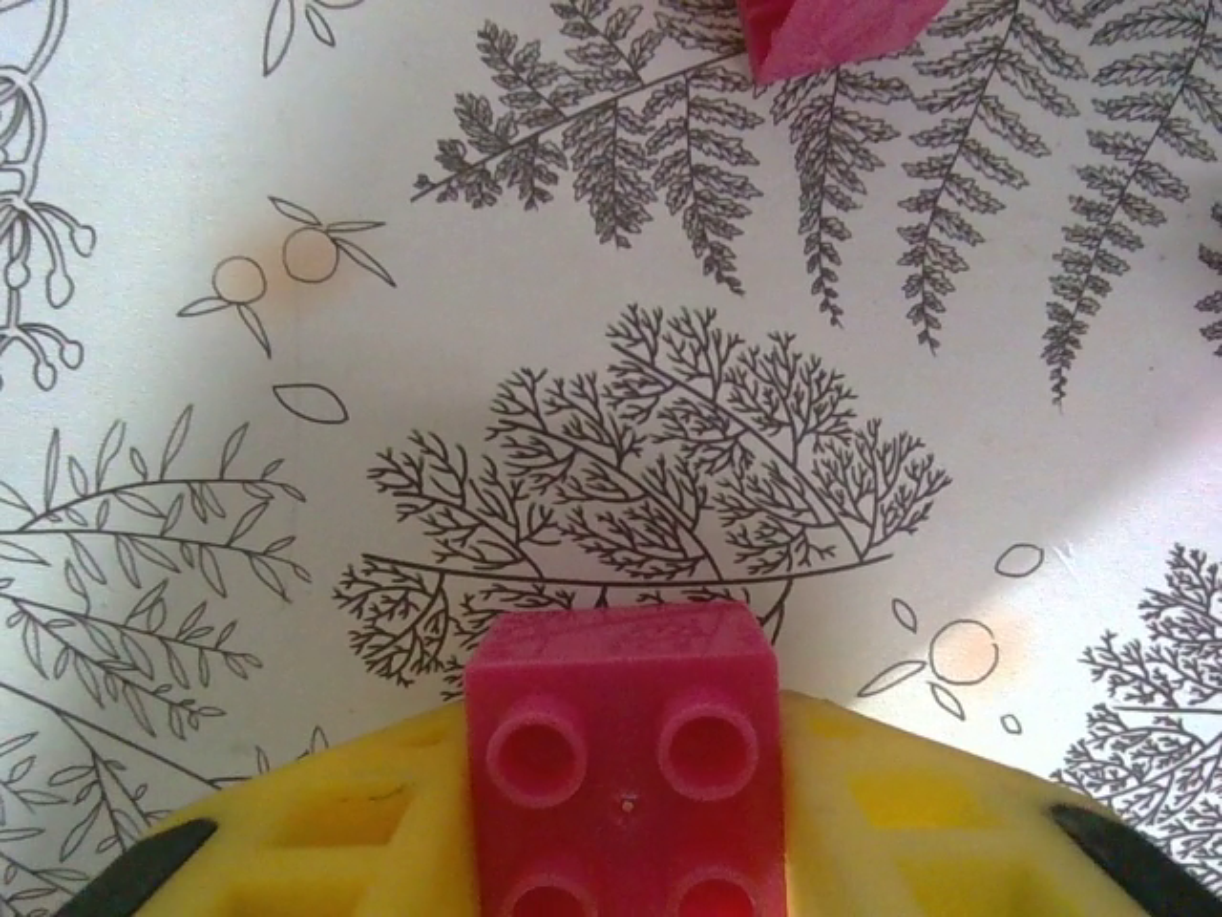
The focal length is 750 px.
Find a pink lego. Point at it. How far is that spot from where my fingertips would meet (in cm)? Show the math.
Where the fingertips would meet: pixel (631, 732), depth ≈ 9.4 cm
Pink lego: pixel (625, 725), depth ≈ 7.5 cm
Forward = object depth − fingertip depth = 7.5 − 9.4 = -1.9 cm
Right of the fingertips ≈ -0.1 cm
Down from the fingertips ≈ -0.8 cm
Straight-line distance = √(forward² + right² + down²) = √((-1.9)² + (-0.1)² + (-0.8)²) = 2.1 cm
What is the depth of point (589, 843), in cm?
7.6
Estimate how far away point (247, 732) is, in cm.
9.3
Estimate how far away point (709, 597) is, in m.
0.094
